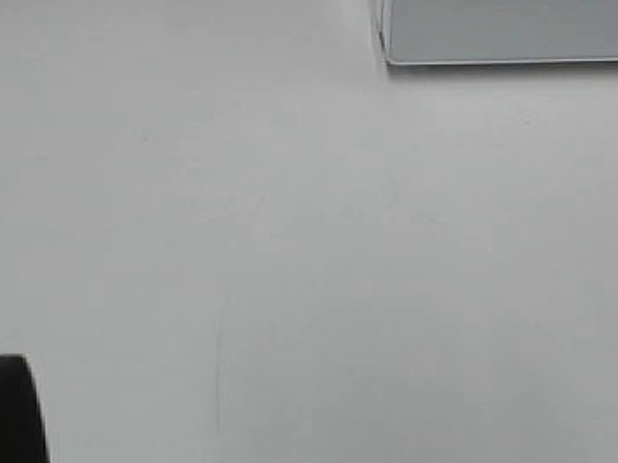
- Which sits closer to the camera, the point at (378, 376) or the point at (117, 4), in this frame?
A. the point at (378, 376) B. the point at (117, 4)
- A.
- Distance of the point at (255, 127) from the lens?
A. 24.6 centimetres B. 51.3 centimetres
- B.
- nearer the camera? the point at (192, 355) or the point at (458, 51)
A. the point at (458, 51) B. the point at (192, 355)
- B.
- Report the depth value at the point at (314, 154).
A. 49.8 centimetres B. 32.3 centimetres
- A.
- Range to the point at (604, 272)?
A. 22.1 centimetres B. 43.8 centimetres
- B.
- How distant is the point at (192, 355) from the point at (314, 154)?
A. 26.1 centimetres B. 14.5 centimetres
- B.
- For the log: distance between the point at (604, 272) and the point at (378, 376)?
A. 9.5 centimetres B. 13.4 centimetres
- B.
